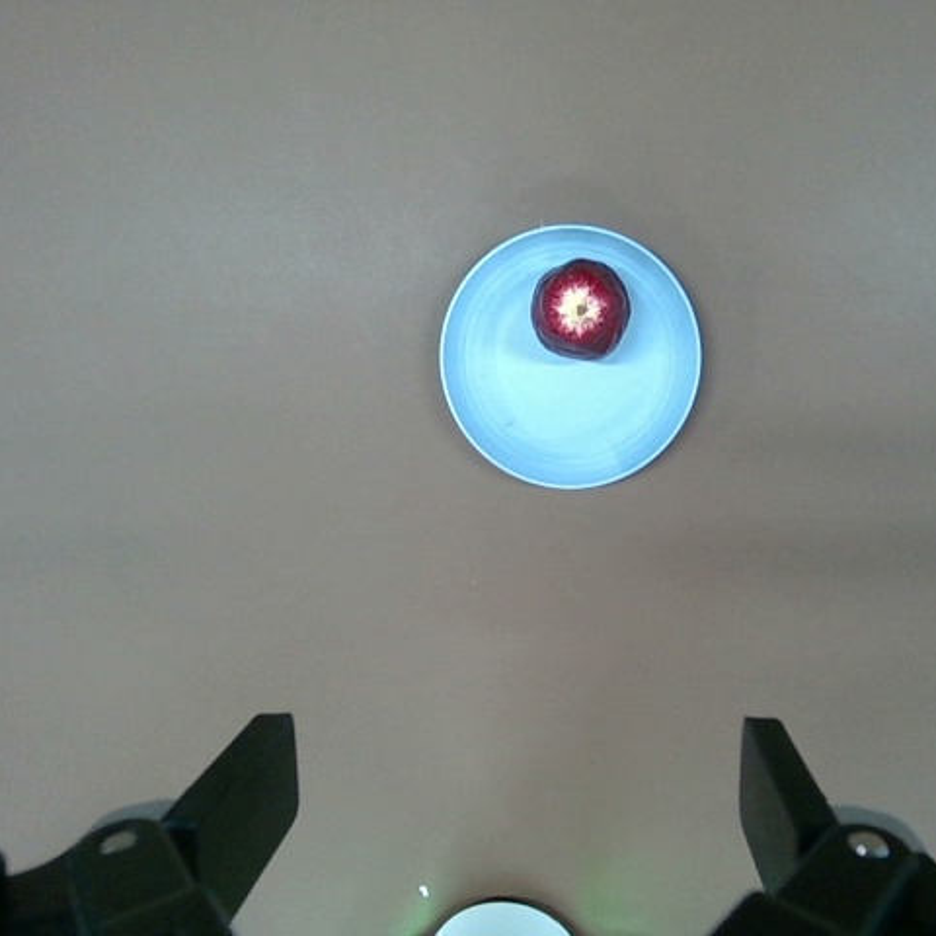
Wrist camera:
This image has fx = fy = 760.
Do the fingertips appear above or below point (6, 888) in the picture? above
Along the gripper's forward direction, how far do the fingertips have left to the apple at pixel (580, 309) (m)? 0.359
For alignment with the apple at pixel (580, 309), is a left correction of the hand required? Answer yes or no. no
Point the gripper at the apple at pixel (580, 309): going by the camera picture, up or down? up
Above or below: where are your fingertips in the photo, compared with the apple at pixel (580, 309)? below
